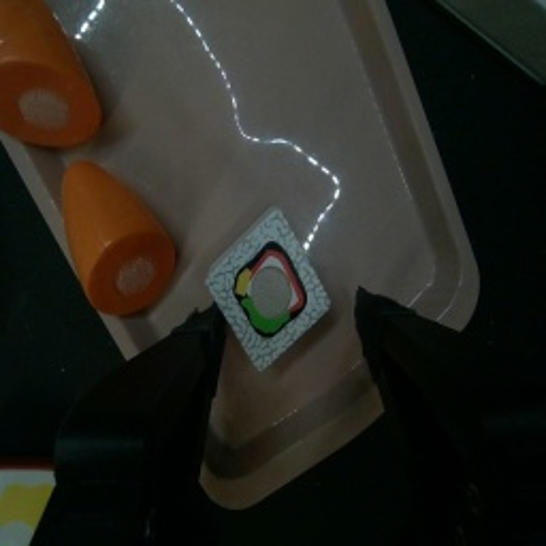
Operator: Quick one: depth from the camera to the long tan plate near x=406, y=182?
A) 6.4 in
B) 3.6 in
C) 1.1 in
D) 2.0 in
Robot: A) 6.4 in
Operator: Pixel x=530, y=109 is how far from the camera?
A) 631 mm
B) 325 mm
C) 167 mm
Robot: C) 167 mm
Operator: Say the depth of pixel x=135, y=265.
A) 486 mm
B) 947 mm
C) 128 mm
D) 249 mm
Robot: C) 128 mm
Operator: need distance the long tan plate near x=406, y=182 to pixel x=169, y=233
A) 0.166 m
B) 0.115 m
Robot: B) 0.115 m
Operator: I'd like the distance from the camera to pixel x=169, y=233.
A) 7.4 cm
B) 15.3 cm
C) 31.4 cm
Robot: B) 15.3 cm
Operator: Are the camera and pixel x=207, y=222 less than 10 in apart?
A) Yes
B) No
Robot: A) Yes
